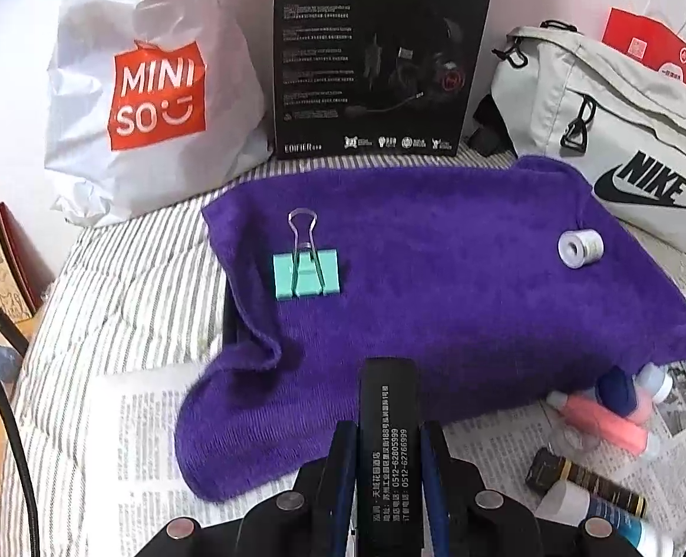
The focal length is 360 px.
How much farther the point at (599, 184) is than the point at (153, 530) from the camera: 188 mm.
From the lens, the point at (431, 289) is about 238 mm away.
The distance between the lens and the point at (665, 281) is 211 mm.
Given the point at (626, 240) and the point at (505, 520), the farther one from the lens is the point at (626, 240).
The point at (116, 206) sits 302 mm from the camera.
